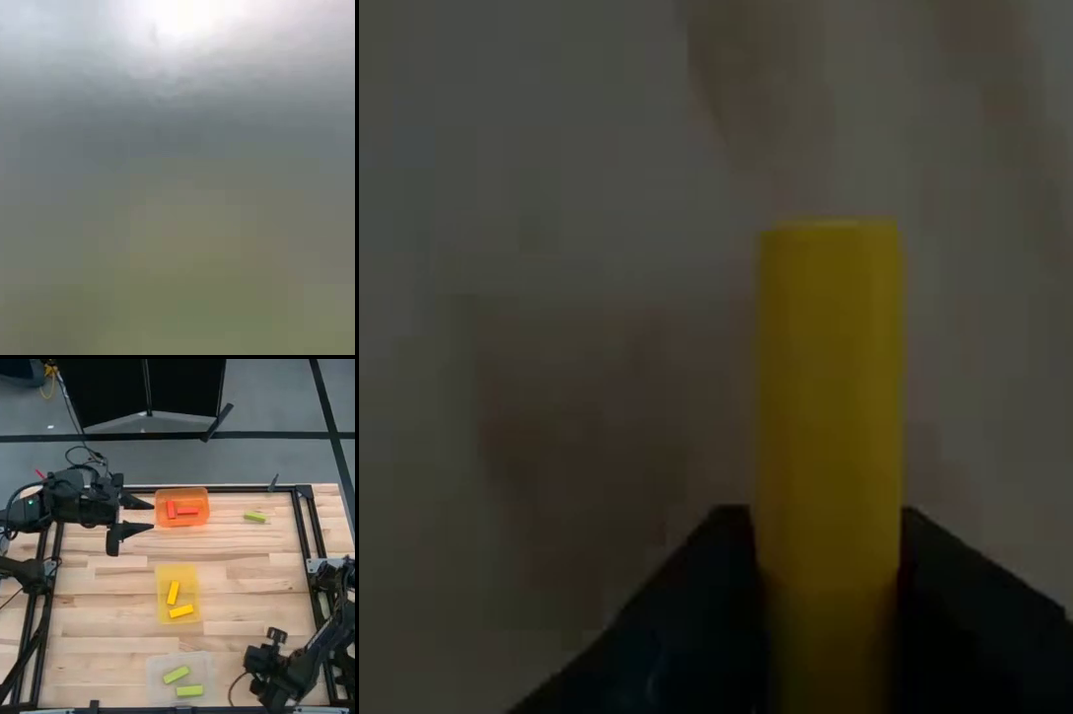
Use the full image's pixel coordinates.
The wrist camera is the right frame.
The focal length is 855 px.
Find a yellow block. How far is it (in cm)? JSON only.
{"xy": [827, 366], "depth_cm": 7.8}
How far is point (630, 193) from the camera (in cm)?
11.6
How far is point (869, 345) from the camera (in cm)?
7.8
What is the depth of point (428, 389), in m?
0.11
